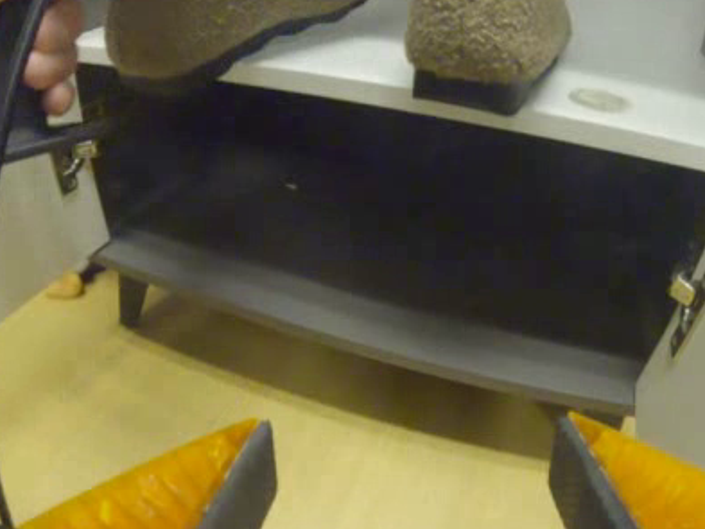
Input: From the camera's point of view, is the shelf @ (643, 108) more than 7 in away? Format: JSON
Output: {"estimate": true}
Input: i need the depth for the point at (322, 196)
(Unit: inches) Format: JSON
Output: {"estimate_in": 21.8}
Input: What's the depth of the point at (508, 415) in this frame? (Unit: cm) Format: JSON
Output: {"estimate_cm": 46.7}
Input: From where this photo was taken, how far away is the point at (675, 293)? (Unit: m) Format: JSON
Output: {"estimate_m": 0.278}
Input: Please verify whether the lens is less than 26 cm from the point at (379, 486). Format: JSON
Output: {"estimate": false}
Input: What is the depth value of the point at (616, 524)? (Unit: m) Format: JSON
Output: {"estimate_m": 0.094}
